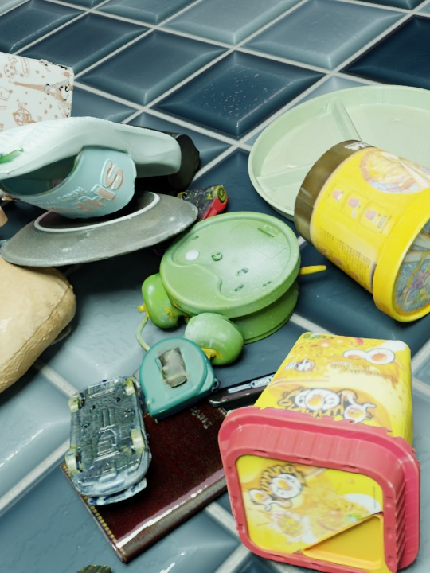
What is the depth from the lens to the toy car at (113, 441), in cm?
51.9
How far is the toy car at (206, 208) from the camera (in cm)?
70.0
